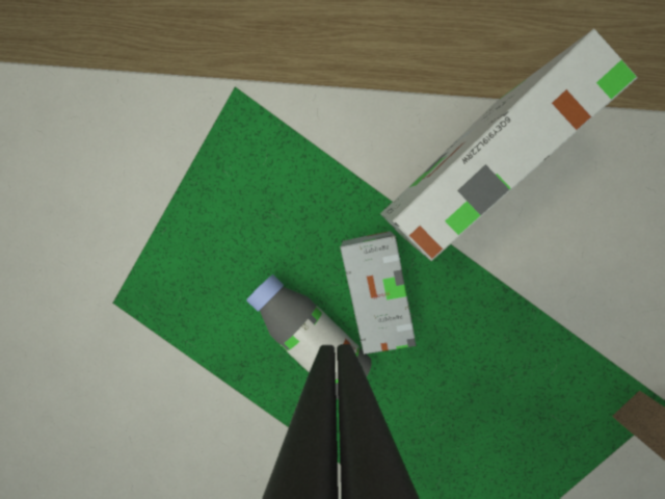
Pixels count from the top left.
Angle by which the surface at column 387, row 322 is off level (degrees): 0
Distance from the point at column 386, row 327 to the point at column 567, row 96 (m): 0.171
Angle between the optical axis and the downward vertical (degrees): 11
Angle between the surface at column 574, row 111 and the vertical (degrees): 90
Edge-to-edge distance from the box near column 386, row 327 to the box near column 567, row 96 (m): 0.004
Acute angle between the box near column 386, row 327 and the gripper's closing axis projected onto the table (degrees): 79
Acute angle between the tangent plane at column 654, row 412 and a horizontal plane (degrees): 90
